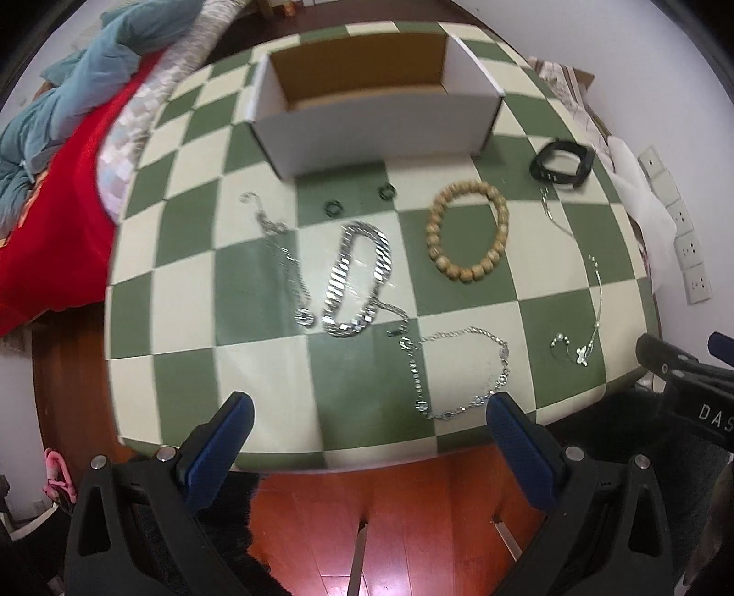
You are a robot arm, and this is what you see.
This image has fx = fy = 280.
Depth check: which is nearer the camera, the point at <349, 542> or the point at <348, 200>? The point at <348, 200>
Distance of the point at <215, 202> from the lens in mm? 218 millimeters
Find the distance between the point at <420, 405> and the camera. Measure in mm. 178 millimeters
The point at <349, 542> from the point at <348, 200>, distance in mm? 769 millimeters
What's the range from the camera to the point at <448, 229> in mm? 199 millimeters
